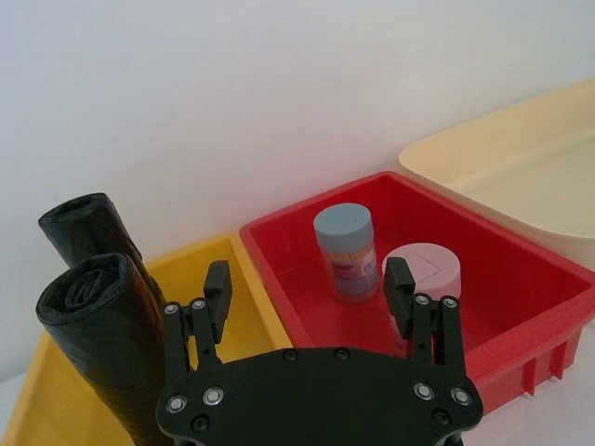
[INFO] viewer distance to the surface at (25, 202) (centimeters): 33
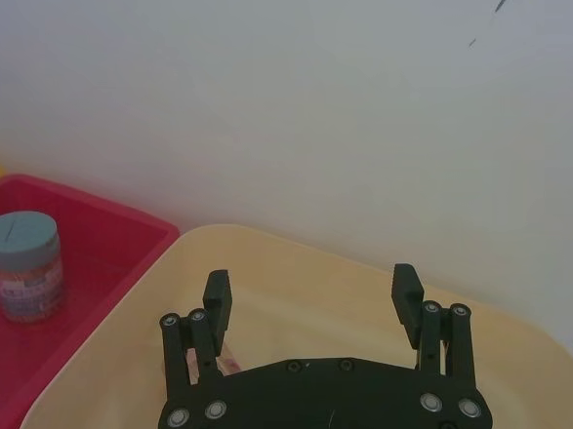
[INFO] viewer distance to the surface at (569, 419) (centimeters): 30
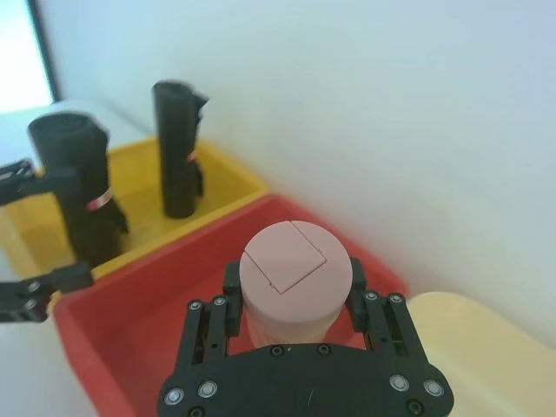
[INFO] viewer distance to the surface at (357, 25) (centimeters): 29
